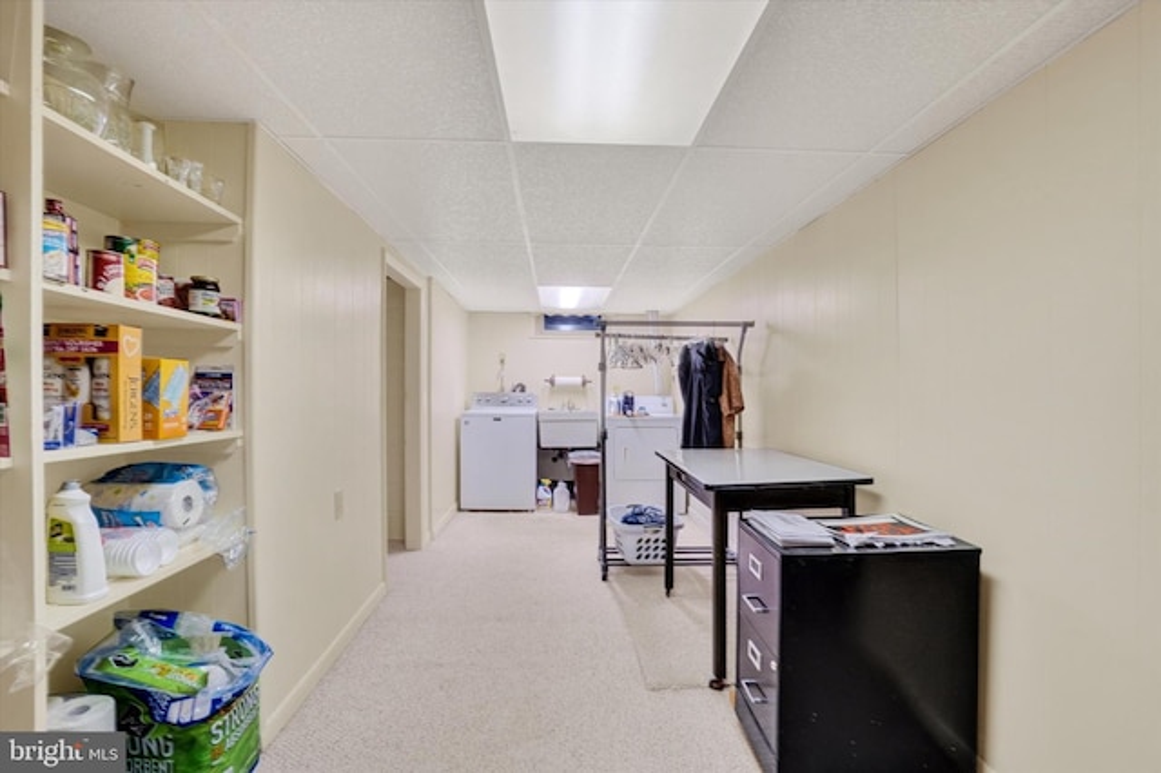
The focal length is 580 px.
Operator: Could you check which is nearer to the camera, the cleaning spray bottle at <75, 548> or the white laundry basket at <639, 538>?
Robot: The cleaning spray bottle is closer to the camera.
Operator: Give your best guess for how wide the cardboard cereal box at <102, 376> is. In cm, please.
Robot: Looks like 20.2 cm.
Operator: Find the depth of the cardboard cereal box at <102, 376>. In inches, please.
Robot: Close to 55.7 in.
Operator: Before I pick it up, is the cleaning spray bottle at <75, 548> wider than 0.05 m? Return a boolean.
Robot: True
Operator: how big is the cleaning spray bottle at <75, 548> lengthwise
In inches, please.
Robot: About 10.9 in.
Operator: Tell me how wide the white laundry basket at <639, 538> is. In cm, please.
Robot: roughly 38.6 cm
